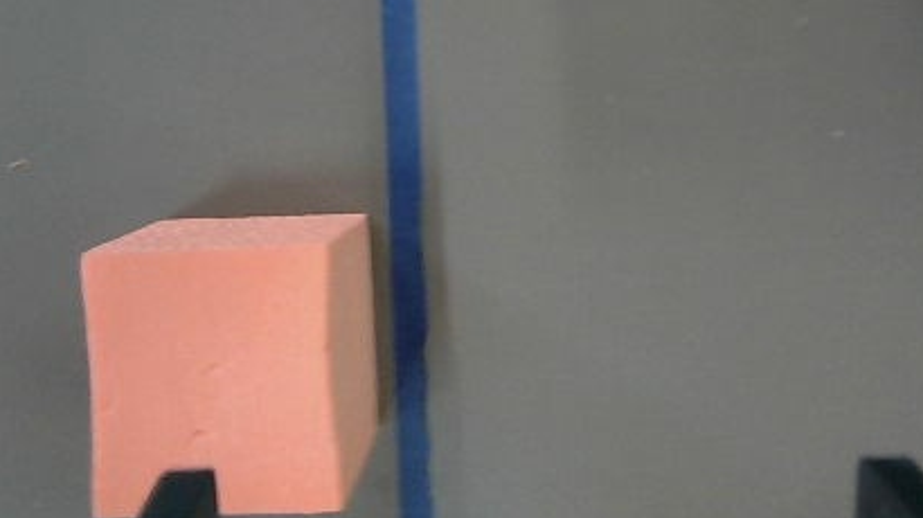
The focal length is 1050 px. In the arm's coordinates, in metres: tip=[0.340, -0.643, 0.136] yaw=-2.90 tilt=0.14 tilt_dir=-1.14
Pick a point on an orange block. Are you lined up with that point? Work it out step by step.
Orange block: pixel (230, 327)
Spot straight below the gripper: (513, 331)
Offset right in the image ≈ -0.065 m
Offset up in the image ≈ 0.013 m
Image right, in the arm's axes = (cos(yaw), sin(yaw)) = (cos(-2.90), sin(-2.90)) = (-0.971, -0.239)
Image up, in the arm's axes = (-sin(yaw), cos(yaw)) = (0.239, -0.971)
Move = offset right × image right + offset up × image up = -0.065 × (-0.971, -0.239) + 0.013 × (0.239, -0.971) = (0.066, 0.003) m
Target = tip + move = (0.340, -0.643) + (0.066, 0.003) = (0.406, -0.640) m
Length of the move = √(0.066² + 0.003²) = 0.066 m
Lined up (within 0.02 m)? 0.066 ≥ 0.02, so no
